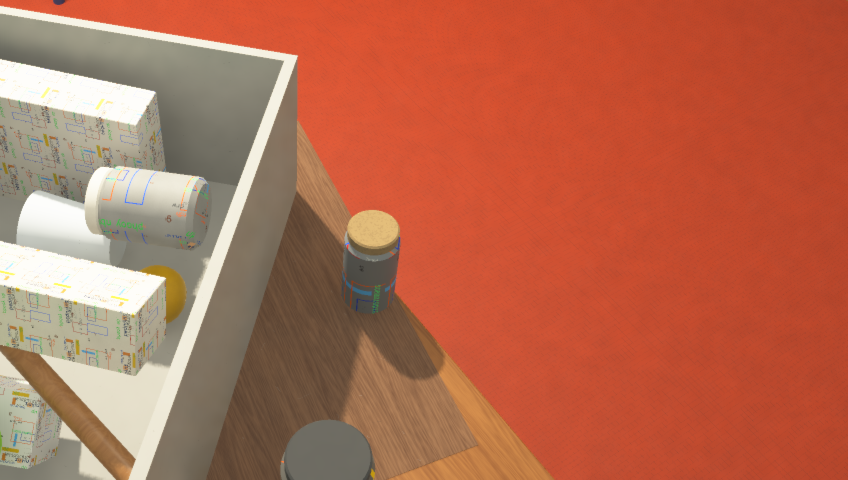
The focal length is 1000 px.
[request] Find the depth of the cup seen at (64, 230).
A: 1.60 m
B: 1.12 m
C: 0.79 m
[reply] B: 1.12 m
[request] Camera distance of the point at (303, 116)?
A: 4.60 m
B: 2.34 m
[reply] B: 2.34 m
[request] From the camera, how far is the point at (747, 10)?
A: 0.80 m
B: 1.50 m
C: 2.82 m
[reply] C: 2.82 m
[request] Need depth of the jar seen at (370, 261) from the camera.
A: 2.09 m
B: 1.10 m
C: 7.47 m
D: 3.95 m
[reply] B: 1.10 m
